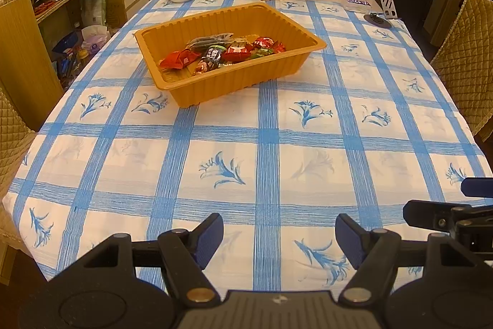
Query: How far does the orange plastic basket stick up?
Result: 2.6 inches
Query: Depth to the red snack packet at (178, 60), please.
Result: 16.0 inches
